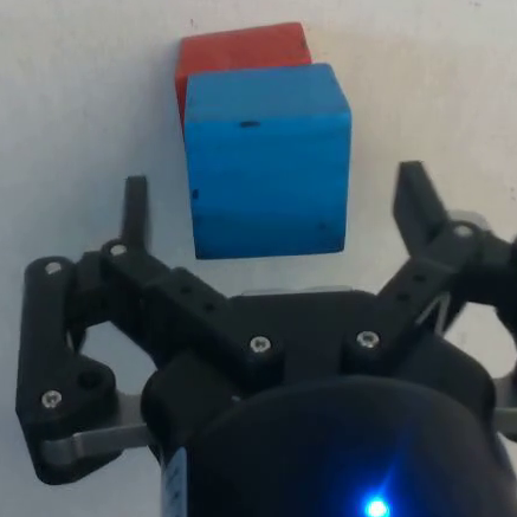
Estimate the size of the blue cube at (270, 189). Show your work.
Real size ≈ 6.4 cm
Edge pixels: (264, 69), (274, 254)
Apparent size = √((274 - 264)² + (254 - 69)²) = 185 px
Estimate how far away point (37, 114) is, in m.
0.324
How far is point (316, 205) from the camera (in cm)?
22.6
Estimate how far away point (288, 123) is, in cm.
21.2
